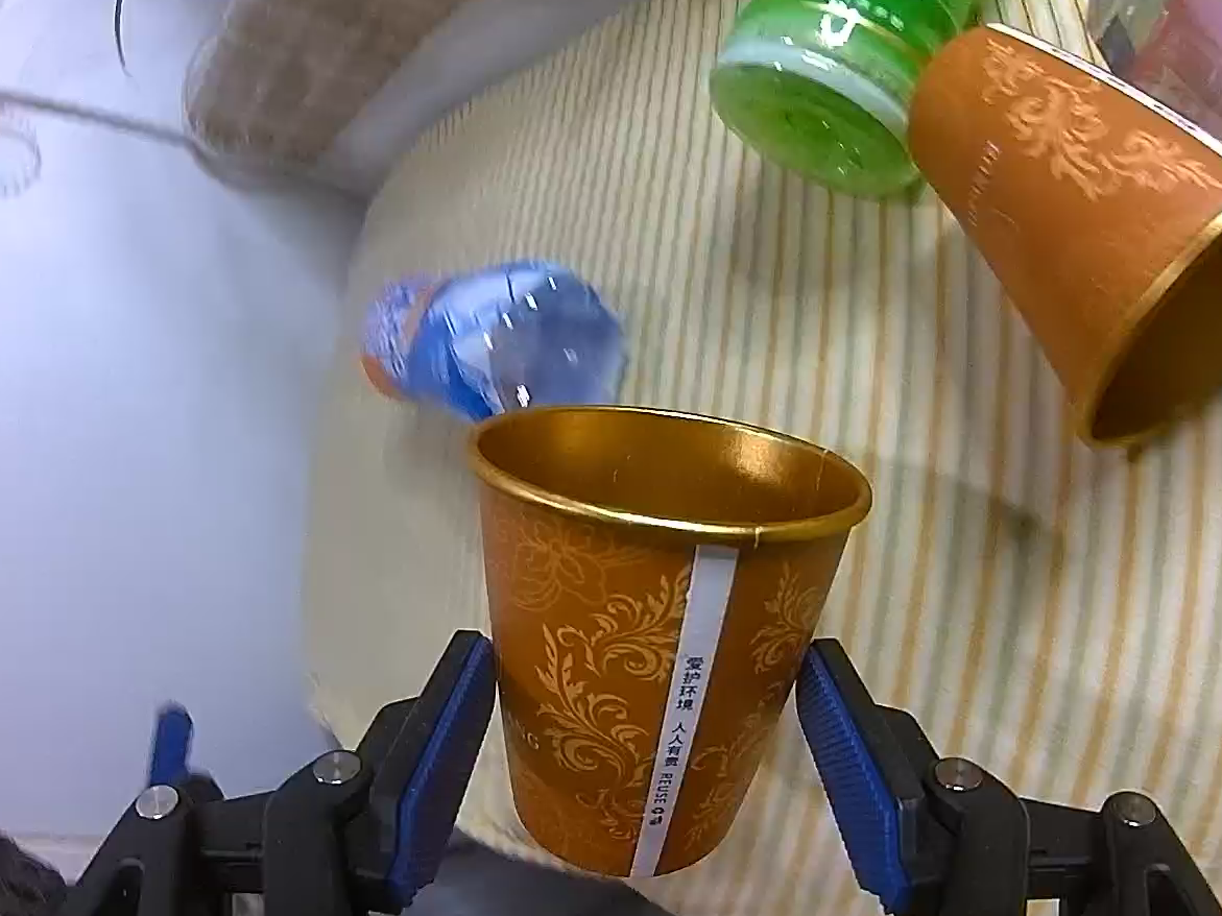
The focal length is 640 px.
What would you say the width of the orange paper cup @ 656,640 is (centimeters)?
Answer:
5.4 centimeters
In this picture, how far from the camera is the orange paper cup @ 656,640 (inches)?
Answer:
3.6 inches
